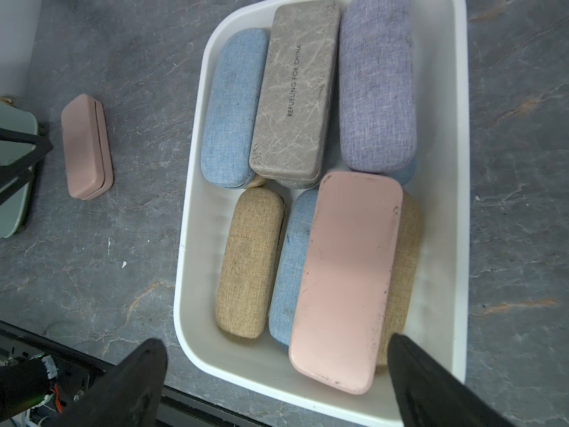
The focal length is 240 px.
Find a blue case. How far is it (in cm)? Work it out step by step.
Location: (239, 68)
Edges: (225, 188), (241, 30)
Size in the image = sqrt((241 - 225)^2 + (188 - 30)^2) = 159 px
Physical size: about 15.8 cm
Depth = focal length * physical size / size in the image = 240 * 15.8 / 159 = 23.8 cm
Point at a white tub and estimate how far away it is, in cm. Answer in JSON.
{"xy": [256, 367], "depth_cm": 22.9}
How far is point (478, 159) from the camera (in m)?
0.235
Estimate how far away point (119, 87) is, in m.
0.420
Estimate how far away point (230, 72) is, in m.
0.247
